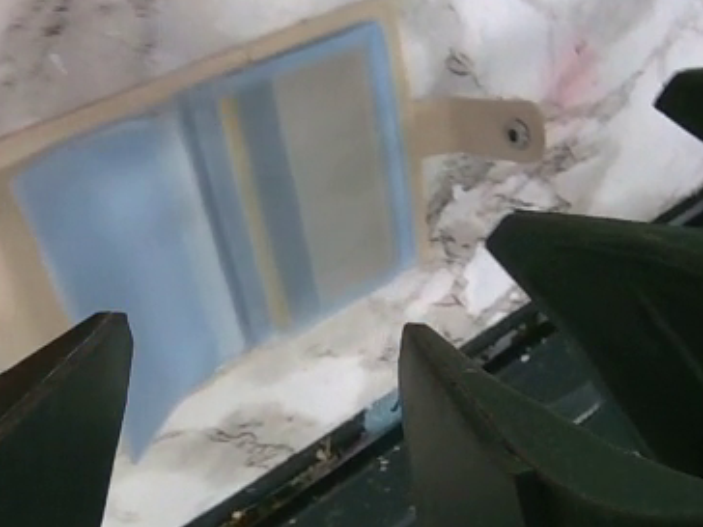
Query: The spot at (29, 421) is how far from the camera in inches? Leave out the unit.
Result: 3.6
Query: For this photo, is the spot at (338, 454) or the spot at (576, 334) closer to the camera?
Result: spot at (576, 334)
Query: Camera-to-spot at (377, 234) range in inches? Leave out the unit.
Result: 11.0
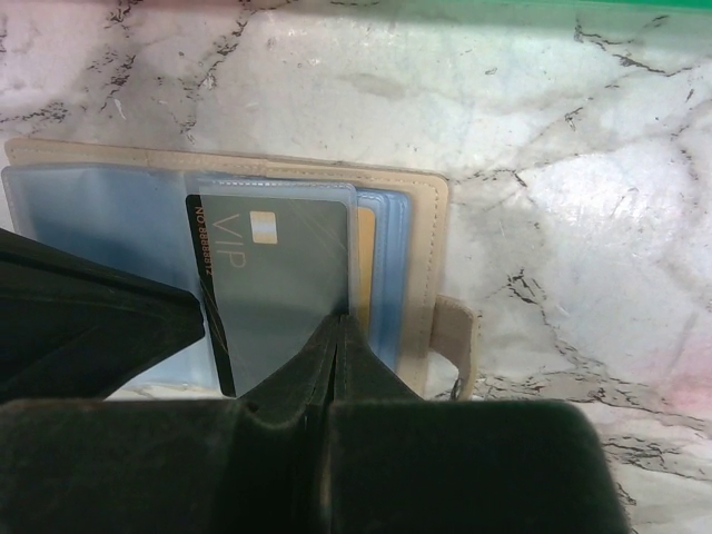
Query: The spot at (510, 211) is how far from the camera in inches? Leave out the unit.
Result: 5.2
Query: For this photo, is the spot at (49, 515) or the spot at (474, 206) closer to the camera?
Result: spot at (49, 515)
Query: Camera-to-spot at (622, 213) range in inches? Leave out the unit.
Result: 4.9
